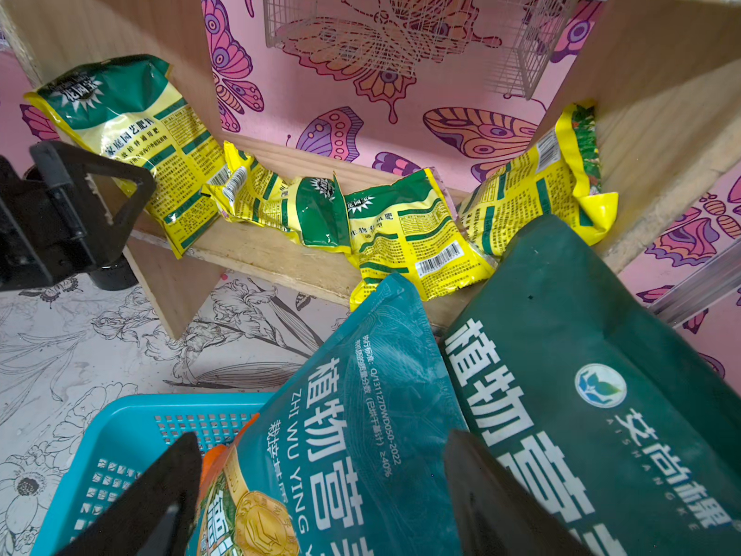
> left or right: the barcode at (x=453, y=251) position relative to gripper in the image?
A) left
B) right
B
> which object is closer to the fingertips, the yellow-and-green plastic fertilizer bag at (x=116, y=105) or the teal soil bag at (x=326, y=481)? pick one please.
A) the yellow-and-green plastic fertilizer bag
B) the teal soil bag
B
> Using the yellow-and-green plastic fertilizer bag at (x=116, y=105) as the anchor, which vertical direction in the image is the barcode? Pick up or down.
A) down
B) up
A
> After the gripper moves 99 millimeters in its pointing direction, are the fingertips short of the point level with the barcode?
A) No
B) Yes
B
